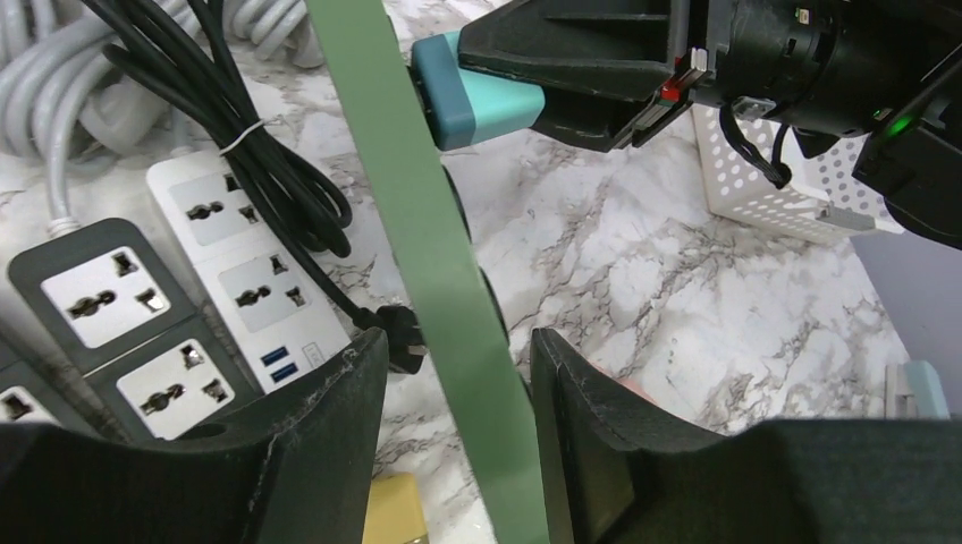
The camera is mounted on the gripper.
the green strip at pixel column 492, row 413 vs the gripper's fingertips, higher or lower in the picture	lower
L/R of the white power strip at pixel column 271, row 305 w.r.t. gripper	left
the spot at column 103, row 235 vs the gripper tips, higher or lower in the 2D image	higher
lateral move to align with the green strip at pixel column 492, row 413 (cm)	right by 1
